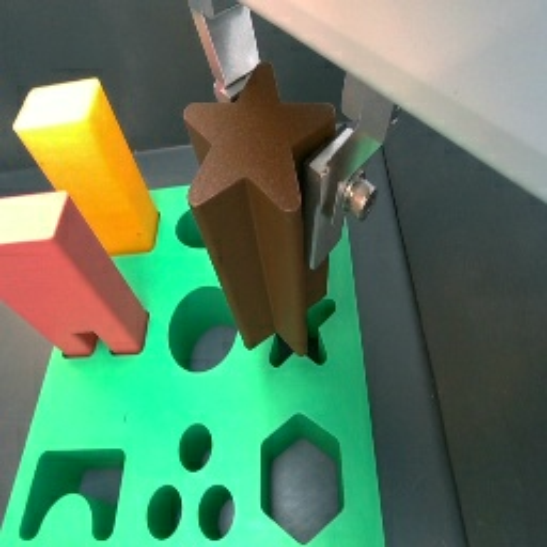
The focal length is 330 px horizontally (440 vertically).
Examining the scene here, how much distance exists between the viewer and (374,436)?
9.66 inches

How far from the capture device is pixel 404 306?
0.936 ft

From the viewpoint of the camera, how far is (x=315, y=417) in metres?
0.208

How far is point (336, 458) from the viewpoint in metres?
0.222

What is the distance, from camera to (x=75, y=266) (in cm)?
17.8

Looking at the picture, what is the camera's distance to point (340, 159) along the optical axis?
0.113 metres

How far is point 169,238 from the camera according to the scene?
28.3cm

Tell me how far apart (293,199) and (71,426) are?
0.685ft

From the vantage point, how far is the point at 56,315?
210 millimetres

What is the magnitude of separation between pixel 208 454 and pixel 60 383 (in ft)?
0.373

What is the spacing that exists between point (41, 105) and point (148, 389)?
15.5 centimetres

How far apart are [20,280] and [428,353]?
0.281 metres

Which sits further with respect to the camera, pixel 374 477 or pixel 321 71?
pixel 321 71

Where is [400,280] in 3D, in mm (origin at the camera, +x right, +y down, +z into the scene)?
(119, 5, 296)

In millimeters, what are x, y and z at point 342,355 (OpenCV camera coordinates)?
(50, 41, 222)

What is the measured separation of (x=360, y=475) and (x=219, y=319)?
0.148 metres

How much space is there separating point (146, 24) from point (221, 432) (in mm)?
310

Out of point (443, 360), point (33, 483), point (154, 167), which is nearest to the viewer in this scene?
point (33, 483)

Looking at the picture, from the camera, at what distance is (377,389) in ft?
0.850

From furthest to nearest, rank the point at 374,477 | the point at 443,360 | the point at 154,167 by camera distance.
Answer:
1. the point at 154,167
2. the point at 443,360
3. the point at 374,477

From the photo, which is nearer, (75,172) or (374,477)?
(374,477)

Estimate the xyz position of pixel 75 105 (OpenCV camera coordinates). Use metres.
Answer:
(-0.119, -0.078, 0.205)

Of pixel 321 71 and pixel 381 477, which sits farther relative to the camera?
pixel 321 71
